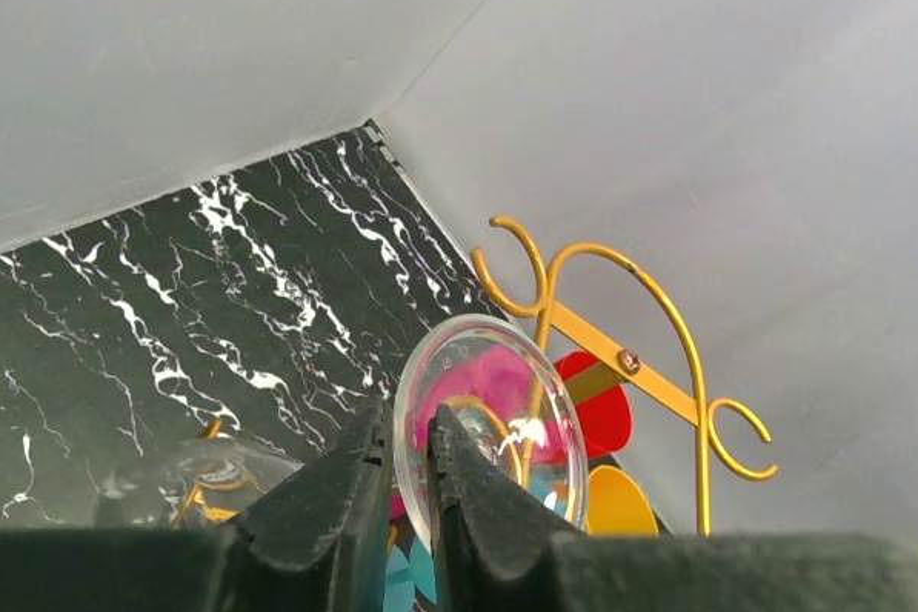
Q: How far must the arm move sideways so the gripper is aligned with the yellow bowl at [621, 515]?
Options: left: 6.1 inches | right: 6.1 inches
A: right: 6.1 inches
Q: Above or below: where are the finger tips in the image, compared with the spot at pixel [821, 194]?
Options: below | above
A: below
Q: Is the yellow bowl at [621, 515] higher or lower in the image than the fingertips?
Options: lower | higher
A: lower
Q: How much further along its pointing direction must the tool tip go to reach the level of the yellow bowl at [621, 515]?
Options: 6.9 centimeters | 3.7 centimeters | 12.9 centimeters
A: 12.9 centimeters
